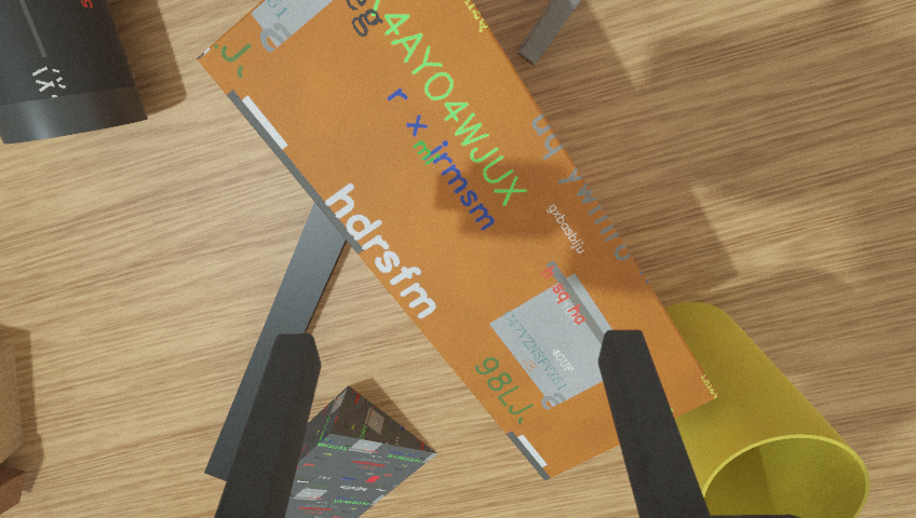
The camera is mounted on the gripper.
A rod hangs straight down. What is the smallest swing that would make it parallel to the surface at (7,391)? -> ~0 deg
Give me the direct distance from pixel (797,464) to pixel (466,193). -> ~201 millimetres
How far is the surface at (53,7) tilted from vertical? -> ~38 deg
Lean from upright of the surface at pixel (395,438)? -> ~0 deg
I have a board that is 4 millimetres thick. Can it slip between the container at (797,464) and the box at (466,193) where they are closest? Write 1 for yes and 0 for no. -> 1
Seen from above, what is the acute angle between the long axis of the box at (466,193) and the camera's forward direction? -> ~40 deg
